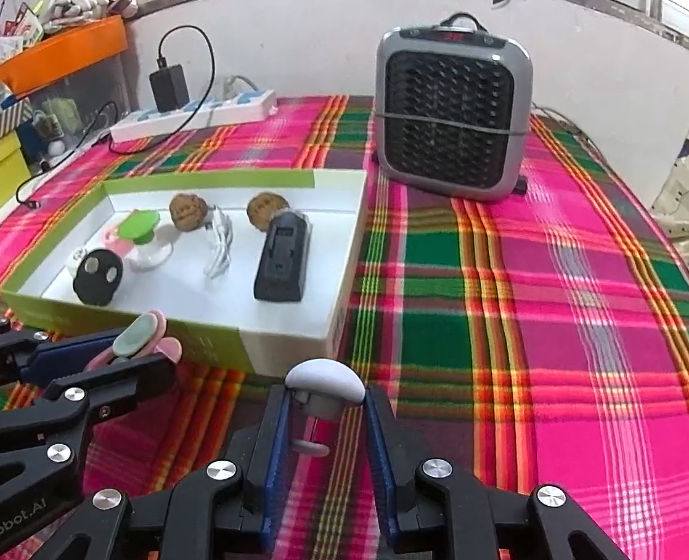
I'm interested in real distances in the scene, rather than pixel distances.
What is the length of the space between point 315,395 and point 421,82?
0.224 metres

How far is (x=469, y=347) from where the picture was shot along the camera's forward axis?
18.7cm

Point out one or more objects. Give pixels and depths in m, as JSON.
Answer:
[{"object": "plaid tablecloth", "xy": [573, 320], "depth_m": 0.195}, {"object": "white-capped mushroom toy", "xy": [325, 385], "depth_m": 0.111}]

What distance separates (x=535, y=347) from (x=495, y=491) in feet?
0.433

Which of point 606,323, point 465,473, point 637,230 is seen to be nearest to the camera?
point 465,473

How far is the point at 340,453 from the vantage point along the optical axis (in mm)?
149

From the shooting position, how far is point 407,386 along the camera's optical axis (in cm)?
17.2

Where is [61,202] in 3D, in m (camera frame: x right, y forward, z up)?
(-0.327, 0.347, 0.097)

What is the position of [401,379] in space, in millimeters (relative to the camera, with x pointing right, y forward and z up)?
(27, 175, -47)

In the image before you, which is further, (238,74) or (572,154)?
(238,74)

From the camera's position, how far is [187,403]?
168 millimetres

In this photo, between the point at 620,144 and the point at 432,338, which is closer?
the point at 432,338

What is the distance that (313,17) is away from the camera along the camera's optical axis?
1.599 feet

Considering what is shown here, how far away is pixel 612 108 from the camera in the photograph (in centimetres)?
45.3

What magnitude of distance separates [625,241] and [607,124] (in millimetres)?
374

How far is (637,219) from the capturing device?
278 millimetres

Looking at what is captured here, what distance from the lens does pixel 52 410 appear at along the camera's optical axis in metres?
0.084

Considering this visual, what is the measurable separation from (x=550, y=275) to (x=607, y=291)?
4.4 centimetres
